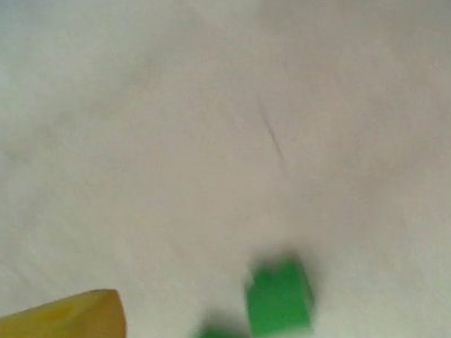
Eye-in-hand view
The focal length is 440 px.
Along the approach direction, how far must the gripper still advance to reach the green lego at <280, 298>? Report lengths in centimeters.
10.3
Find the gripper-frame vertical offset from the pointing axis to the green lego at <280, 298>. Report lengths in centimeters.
down by 10.0
